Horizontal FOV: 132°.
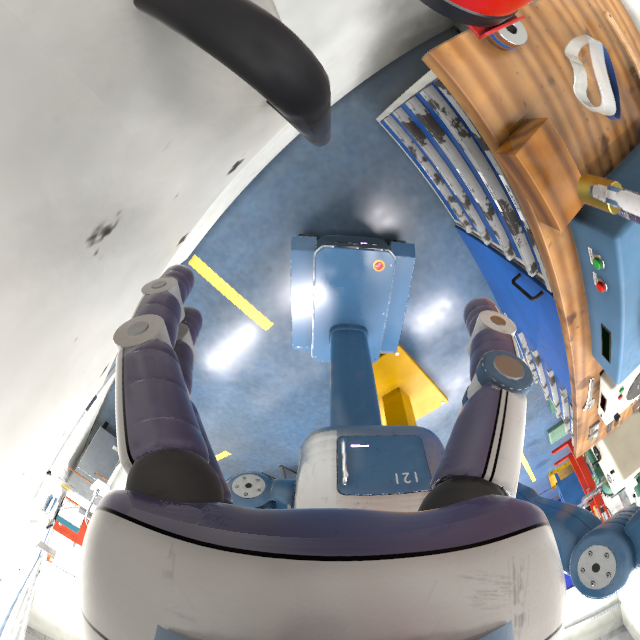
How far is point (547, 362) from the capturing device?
2.958ft

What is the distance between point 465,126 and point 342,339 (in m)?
0.862

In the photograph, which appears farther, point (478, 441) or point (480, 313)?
point (480, 313)

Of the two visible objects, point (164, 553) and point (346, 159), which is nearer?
point (164, 553)

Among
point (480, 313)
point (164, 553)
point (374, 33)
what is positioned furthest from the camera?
point (374, 33)

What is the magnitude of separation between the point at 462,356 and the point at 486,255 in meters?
0.871

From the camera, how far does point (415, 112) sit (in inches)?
19.81

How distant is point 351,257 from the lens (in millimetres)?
1039

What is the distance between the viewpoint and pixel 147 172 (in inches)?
3.38

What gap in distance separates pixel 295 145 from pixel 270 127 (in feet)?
3.490

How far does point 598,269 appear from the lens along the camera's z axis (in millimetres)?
325

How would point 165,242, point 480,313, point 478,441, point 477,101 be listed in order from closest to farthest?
point 478,441 < point 480,313 < point 165,242 < point 477,101

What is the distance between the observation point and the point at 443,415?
6.341ft

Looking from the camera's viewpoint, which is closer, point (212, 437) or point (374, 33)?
point (374, 33)

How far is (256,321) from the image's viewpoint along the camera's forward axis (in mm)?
1527

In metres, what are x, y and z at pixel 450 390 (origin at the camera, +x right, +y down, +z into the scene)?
(0.928, 0.501, 1.781)

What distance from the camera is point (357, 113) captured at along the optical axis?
0.949 meters

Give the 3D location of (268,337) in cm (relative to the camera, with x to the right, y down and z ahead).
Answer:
(-29.8, 10.1, 158.3)

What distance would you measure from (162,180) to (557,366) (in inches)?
47.82

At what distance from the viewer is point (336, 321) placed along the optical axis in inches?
46.80

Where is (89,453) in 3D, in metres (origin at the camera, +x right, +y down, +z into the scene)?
(-2.391, 1.385, 1.933)

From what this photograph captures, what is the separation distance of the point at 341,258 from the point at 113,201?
0.996 meters

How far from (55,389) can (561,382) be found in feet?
4.516
